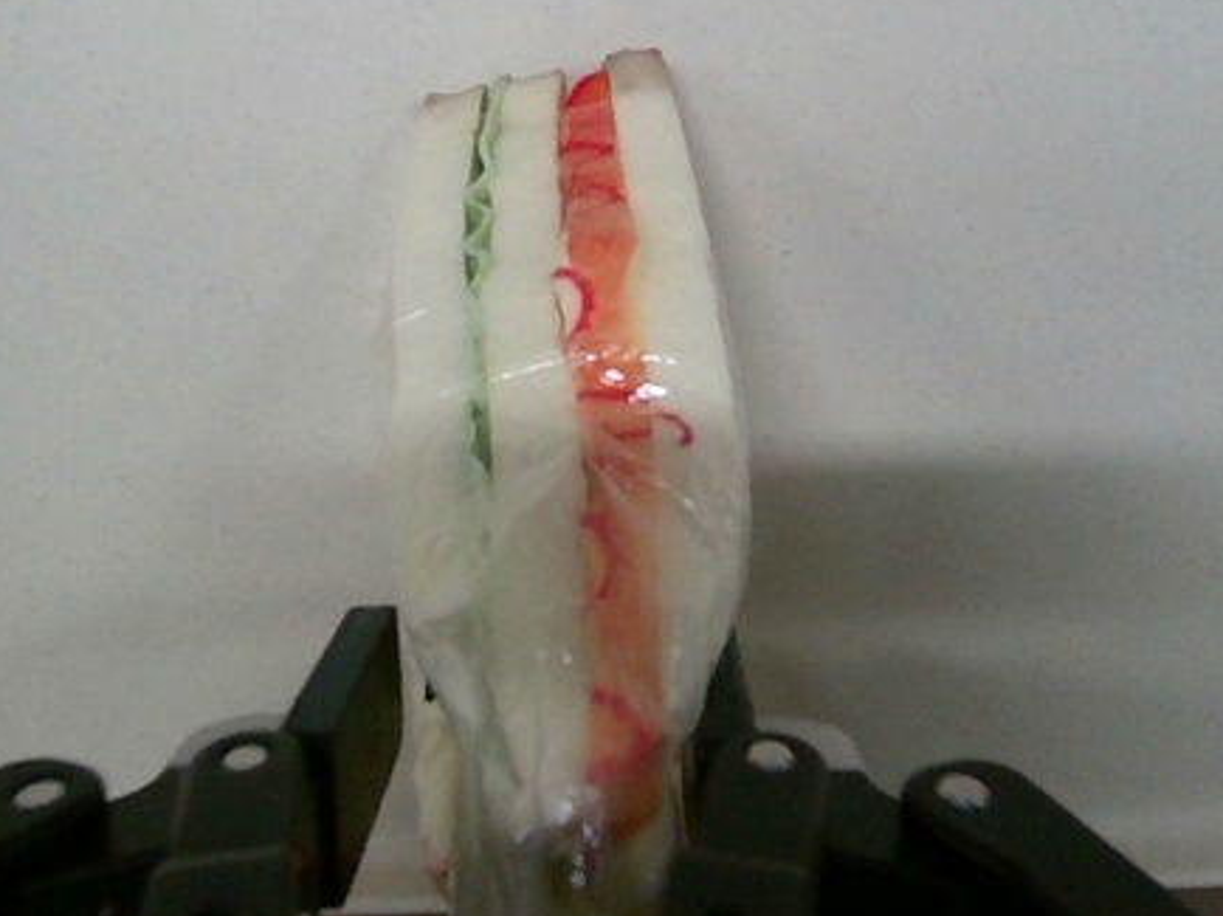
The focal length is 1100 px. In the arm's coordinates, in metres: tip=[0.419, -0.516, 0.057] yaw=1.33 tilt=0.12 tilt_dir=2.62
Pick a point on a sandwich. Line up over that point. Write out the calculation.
Sandwich: at (576, 384)
Where the gripper would land: (543, 663)
Error right in the image ≈ 0.006 m
Error up in the image ≈ 0.045 m
Image right, in the arm's axes = (cos(yaw), sin(yaw)) = (cos(1.33), sin(1.33)) = (0.238, 0.971)
Image up, in the arm's axes = (-sin(yaw), cos(yaw)) = (-0.971, 0.238)
Move = error right · image right + error up · image up = 0.006 · (0.238, 0.971) + 0.045 · (-0.971, 0.238) = (-0.042, 0.017) m
Target = tip + move = (0.419, -0.516) + (-0.042, 0.017) = (0.377, -0.499) m
Distance to move = √((-0.042)² + 0.017²) = 0.045 m
Lined up before the move (within 0.02 m)? 0.045 ≥ 0.02, so no
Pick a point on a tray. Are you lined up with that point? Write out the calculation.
Tray: at (139, 46)
Where the gripper would land: (543, 663)
Error right in the image ≈ -0.078 m
Error up in the image ≈ 0.101 m
Image right, in the arm's axes = (cos(yaw), sin(yaw)) = (cos(1.33), sin(1.33)) = (0.238, 0.971)
Image up, in the arm's axes = (-sin(yaw), cos(yaw)) = (-0.971, 0.238)
Move = error right · image right + error up · image up = -0.078 · (0.238, 0.971) + 0.101 · (-0.971, 0.238) = (-0.117, -0.052) m
Target = tip + move = (0.419, -0.516) + (-0.117, -0.052) = (0.302, -0.568) m
Distance to move = √((-0.117)² + (-0.052)²) = 0.128 m
Lined up (within 0.02 m)? 0.128 ≥ 0.02, so no
